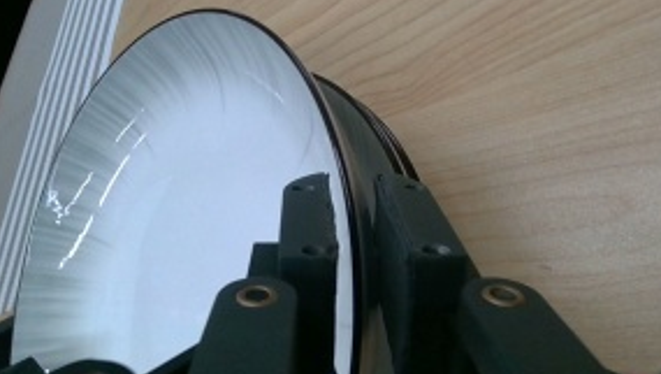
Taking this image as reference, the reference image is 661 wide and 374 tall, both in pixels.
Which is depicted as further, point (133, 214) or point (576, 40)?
point (133, 214)

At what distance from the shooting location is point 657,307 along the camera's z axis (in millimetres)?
112

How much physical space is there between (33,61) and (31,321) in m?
0.464

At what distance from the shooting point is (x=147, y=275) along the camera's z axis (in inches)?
7.72

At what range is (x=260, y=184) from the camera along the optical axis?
0.523 ft

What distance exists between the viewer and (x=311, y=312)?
0.240 feet

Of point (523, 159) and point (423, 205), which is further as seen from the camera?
point (523, 159)

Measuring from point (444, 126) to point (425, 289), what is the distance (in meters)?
0.100

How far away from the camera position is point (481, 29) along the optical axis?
0.549ft

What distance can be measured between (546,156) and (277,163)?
7.6 centimetres

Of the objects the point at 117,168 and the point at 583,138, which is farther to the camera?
the point at 117,168

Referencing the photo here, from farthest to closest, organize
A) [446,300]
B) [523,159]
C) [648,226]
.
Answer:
1. [523,159]
2. [648,226]
3. [446,300]

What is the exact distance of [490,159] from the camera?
0.491ft

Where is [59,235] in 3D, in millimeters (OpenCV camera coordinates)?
(-113, 20, 205)

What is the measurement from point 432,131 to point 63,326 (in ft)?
0.541

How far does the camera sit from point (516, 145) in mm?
146

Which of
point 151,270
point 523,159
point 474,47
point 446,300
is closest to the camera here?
point 446,300

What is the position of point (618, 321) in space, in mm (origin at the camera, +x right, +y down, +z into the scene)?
(65, 30, 116)

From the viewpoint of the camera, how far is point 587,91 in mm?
138

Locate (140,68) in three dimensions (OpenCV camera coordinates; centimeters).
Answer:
(-7.0, -4.4, 18.3)

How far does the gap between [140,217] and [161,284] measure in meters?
0.029

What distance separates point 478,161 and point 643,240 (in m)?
0.048

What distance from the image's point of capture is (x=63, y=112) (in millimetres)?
421
